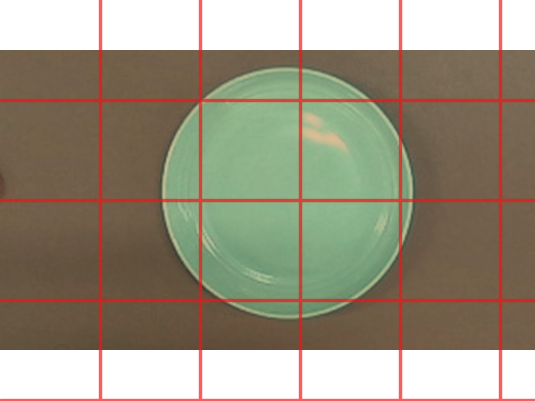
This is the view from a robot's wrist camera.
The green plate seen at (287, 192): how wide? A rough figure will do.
Probably around 20 cm.
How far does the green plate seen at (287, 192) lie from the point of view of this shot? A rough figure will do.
Approximately 61 cm.
